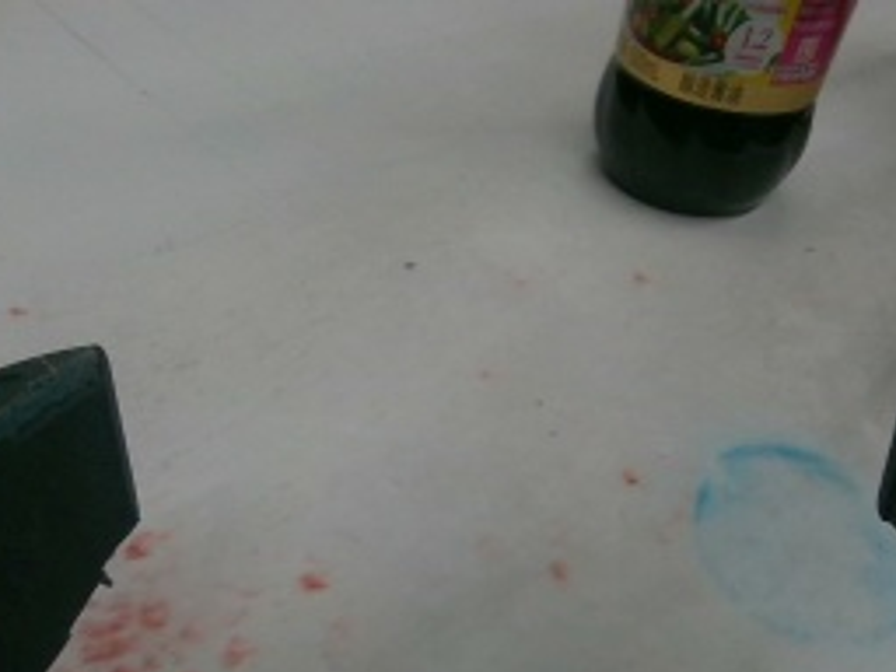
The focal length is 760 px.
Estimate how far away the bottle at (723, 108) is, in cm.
22.1
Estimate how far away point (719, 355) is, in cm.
19.1
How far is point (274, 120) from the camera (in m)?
0.250
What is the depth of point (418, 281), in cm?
19.9
